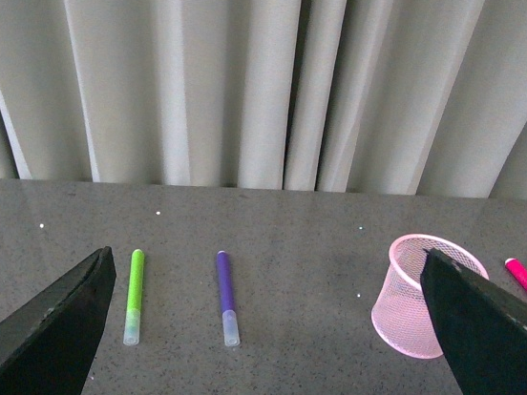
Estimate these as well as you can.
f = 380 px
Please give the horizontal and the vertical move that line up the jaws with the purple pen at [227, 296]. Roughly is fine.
About 11 millimetres left and 263 millimetres down.
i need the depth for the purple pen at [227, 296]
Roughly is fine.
Approximately 440 millimetres.
